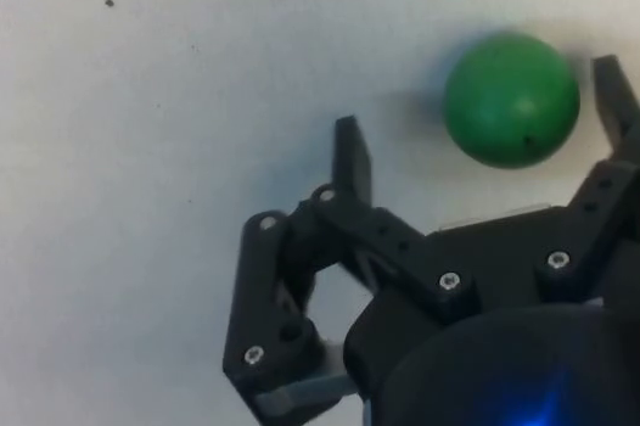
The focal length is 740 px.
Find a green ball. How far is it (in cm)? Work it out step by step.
Pixel: (510, 100)
Edges: (474, 157), (549, 45)
Size in the image = √((549 − 474)² + (157 − 45)²) = 135 px
Real size ≈ 4.2 cm
Distance = focal length × real size ÷ size in the image = 740 × 4.2 ÷ 135 = 23.0 cm
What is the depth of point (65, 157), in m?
0.291
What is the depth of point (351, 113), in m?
0.273
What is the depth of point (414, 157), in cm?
28.6
